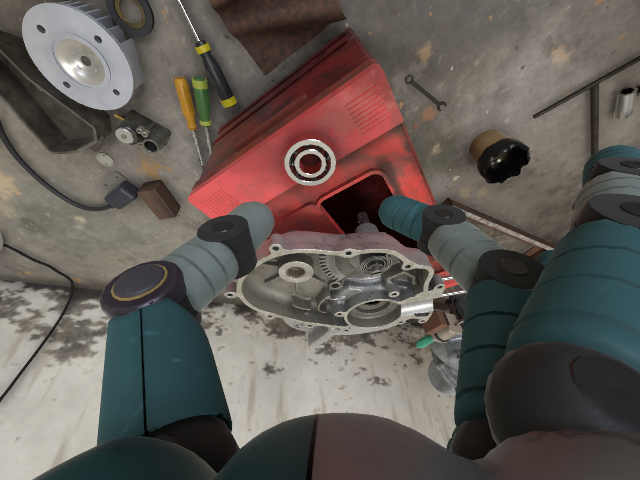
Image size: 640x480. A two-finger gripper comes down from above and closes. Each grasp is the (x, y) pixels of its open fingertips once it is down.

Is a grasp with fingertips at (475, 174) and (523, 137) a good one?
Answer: Yes

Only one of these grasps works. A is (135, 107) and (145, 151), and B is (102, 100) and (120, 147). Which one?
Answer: A

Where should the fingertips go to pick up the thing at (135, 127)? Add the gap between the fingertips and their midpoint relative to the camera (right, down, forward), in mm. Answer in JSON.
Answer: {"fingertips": [[116, 113], [168, 151]], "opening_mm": 86, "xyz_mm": [-295, -178, 447]}

